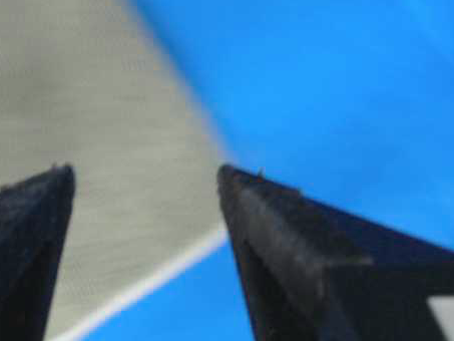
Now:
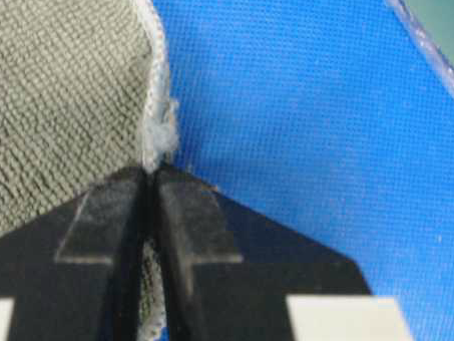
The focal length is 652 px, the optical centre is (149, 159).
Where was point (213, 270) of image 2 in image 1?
on the gripper
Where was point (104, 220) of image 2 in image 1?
on the gripper
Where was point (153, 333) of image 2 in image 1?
out of view
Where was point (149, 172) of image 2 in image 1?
moved
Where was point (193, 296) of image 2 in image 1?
on the gripper
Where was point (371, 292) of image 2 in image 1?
on the gripper
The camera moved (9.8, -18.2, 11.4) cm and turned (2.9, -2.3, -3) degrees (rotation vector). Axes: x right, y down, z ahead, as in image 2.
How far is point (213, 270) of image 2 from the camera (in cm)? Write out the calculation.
Match in image 1: it moves with the camera, so can't triangulate
Depth ≈ 9.2 cm
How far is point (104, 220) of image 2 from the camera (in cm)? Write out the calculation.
Match in image 1: it moves with the camera, so can't triangulate
Depth ≈ 11.3 cm
